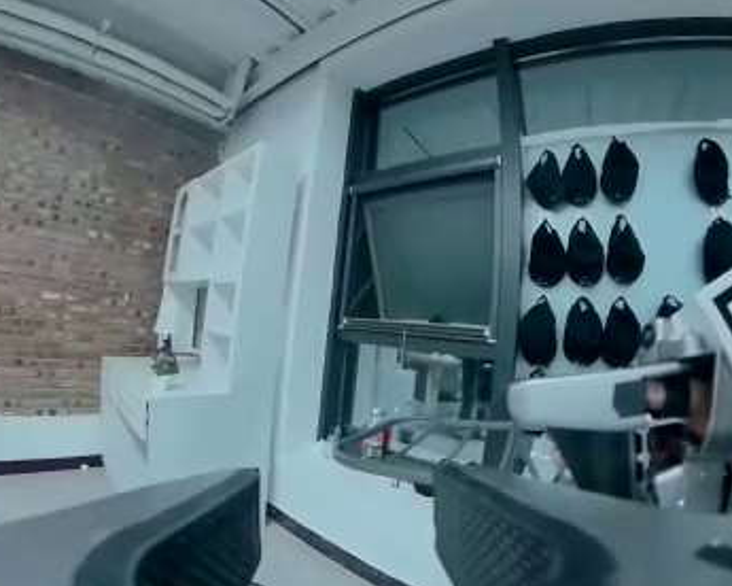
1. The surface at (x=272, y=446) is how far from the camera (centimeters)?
147.6
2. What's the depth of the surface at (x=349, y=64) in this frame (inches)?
66.7
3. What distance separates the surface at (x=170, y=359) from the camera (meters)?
1.131
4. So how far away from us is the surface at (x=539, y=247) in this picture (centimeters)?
121.9
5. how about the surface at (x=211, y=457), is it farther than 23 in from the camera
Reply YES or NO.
YES.
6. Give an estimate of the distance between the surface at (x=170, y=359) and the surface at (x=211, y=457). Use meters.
0.452
